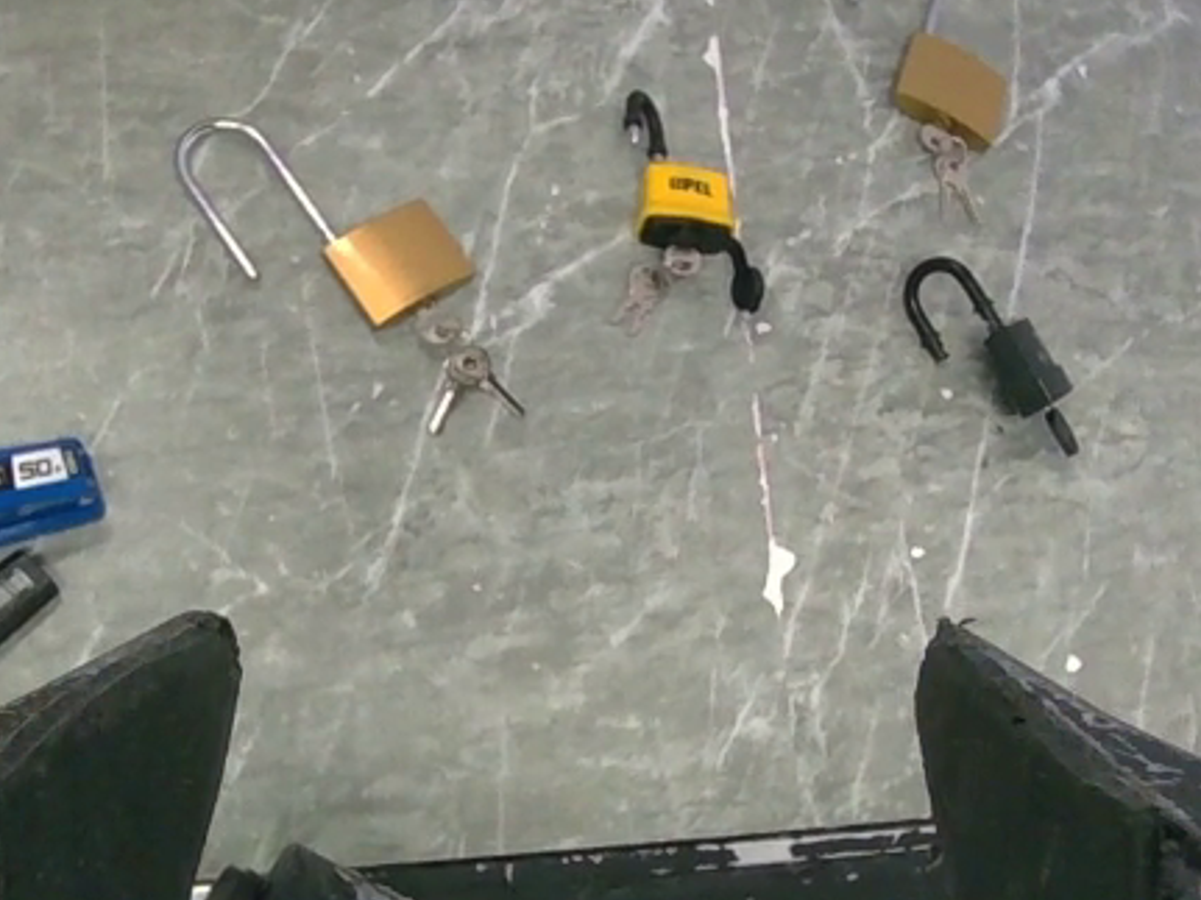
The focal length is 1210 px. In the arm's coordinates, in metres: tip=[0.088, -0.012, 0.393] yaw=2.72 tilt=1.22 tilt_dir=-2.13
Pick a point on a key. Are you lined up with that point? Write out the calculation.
Key: at (466, 366)
Where the gripper would land, going straight down: (285, 800)
Gap right in the picture ≈ 0.065 m
Gap up in the picture ≈ 0.201 m
Picture right, in the arm's axes = (cos(yaw), sin(yaw)) = (cos(2.72), sin(2.72)) = (-0.912, 0.409)
Picture up, in the arm's axes = (-sin(yaw), cos(yaw)) = (-0.409, -0.912)
Move = gap right × picture right + gap up × picture up = 0.065 × (-0.912, 0.409) + 0.201 × (-0.409, -0.912) = (-0.141, -0.157) m
Goal = tip + move = (0.088, -0.012) + (-0.141, -0.157) = (-0.053, -0.169) m
Distance to move = √((-0.141)² + (-0.157)²) = 0.211 m
Lined up (within 0.02 m)? 0.211 ≥ 0.02, so no
